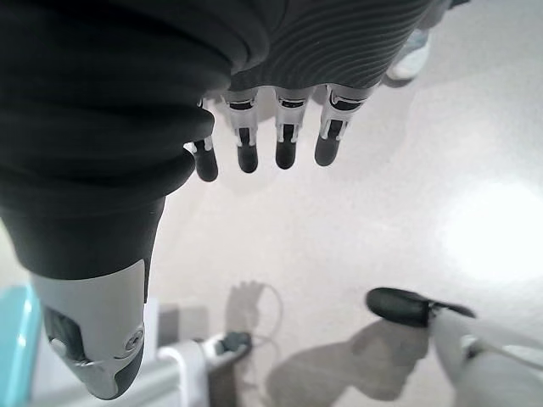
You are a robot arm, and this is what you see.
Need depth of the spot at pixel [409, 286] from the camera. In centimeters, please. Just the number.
54.5
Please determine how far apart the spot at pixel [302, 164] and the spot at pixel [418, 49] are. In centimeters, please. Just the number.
34.7
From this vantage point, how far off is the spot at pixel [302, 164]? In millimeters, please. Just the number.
685
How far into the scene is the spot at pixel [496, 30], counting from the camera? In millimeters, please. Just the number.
535
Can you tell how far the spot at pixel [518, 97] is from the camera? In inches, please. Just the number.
19.8
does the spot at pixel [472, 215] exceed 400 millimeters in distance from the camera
yes
